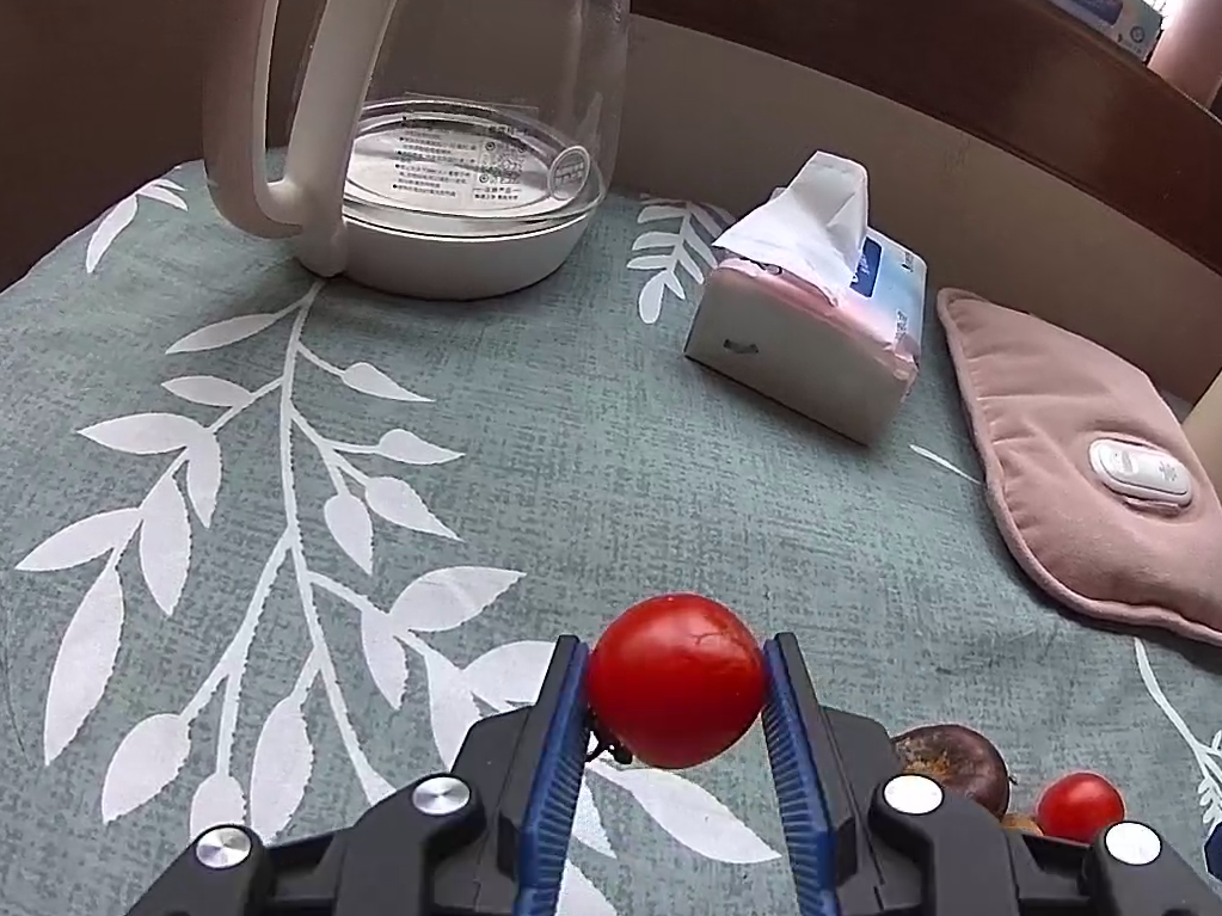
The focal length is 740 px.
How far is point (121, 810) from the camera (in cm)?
11.2
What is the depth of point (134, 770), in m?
0.119
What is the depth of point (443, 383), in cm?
24.4
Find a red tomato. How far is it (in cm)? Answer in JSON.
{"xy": [676, 677], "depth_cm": 10.8}
